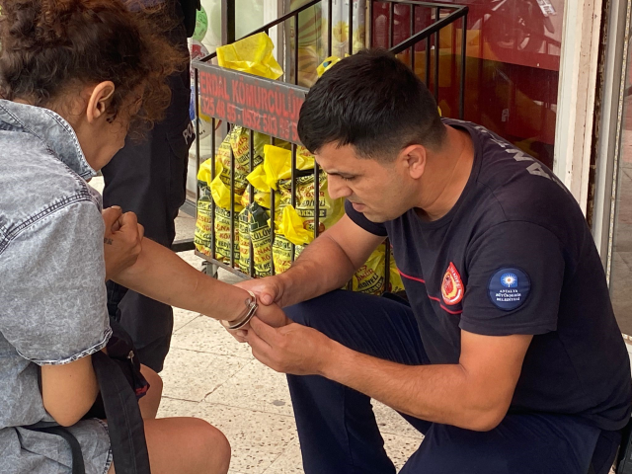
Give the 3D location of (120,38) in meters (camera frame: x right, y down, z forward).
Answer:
(-0.36, -0.37, 1.65)

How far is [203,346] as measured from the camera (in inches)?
138

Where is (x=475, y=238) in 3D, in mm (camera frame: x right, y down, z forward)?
(345, 3, 1926)

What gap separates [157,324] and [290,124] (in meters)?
0.88

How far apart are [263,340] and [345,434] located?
0.46 metres

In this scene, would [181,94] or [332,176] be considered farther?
[181,94]

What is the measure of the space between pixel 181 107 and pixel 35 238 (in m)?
1.65

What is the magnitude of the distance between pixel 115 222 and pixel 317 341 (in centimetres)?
55

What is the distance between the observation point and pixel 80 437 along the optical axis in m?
1.57

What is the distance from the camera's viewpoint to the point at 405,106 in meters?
1.98

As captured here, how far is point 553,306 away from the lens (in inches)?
72.9

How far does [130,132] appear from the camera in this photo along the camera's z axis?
6.97 feet

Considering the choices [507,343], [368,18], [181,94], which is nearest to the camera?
[507,343]

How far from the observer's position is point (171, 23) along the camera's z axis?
2775 mm

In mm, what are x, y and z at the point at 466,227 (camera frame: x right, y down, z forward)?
(334, -21, 1974)

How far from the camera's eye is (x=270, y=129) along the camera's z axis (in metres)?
3.38

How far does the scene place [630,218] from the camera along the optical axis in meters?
3.09

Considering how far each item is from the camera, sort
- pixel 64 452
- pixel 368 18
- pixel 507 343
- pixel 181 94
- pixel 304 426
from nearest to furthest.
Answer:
pixel 64 452 < pixel 507 343 < pixel 304 426 < pixel 181 94 < pixel 368 18

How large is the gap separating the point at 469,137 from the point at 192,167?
336 centimetres

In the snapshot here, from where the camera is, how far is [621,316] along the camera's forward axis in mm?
3178

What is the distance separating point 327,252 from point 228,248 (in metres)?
1.48

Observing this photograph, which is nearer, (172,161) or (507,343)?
(507,343)

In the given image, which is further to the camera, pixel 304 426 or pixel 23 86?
pixel 304 426
